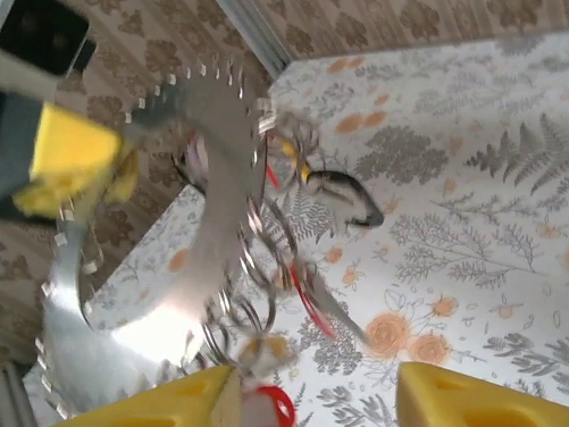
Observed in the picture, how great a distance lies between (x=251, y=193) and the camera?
0.130 meters

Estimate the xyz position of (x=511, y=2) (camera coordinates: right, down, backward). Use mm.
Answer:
(278, -258, -521)

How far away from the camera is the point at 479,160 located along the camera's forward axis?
0.429 meters

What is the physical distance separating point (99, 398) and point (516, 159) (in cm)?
39.5

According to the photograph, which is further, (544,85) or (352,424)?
(544,85)

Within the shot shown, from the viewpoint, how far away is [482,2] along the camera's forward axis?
0.548 metres

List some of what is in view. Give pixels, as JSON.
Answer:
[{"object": "keyring", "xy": [220, 170]}]

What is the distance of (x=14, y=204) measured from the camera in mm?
220

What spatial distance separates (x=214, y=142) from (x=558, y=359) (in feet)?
0.889

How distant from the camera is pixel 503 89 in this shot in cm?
47.2

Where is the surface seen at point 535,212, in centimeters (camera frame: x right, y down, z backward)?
(21.0, -0.1, -35.7)

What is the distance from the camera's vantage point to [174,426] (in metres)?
0.069

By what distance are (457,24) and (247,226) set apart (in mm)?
594

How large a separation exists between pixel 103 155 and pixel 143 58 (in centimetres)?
64.7

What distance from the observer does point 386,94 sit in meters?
0.600

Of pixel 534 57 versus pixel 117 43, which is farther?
pixel 117 43

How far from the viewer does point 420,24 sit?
63.8 cm

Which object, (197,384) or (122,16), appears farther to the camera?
(122,16)
